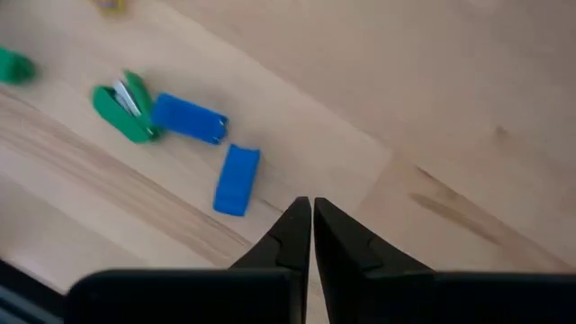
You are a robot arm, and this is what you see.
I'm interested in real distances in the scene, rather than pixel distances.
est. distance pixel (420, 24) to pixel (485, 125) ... 7.2 centimeters
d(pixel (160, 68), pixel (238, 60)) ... 4.7 centimeters
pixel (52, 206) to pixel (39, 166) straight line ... 2.5 centimeters
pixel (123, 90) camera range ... 16.0 centimeters
